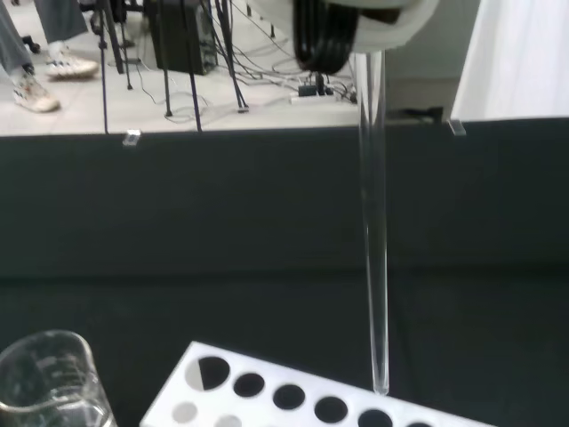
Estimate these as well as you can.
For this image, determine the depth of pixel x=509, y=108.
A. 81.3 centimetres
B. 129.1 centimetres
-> B.
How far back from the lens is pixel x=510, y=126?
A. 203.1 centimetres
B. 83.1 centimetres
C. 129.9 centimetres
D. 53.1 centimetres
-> B.
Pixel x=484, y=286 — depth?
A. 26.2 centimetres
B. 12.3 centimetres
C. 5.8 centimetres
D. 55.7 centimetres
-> D.
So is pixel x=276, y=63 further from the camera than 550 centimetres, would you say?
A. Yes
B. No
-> B.
